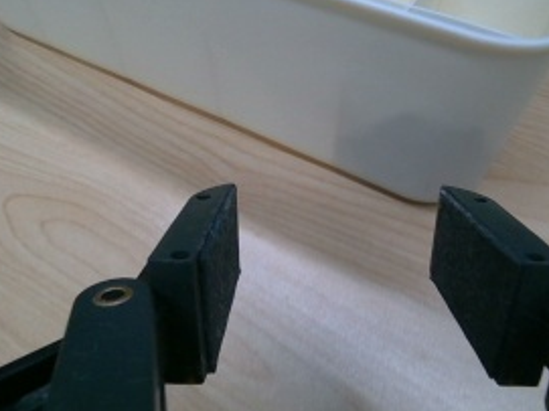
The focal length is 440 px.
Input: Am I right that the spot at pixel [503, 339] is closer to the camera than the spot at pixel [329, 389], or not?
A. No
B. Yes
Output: B
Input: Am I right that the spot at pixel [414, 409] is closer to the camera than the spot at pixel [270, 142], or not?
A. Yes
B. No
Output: A
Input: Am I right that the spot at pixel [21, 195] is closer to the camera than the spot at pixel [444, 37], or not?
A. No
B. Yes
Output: A
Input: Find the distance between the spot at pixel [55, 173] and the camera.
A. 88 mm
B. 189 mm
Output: B
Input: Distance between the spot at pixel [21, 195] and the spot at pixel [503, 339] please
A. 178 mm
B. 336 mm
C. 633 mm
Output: A
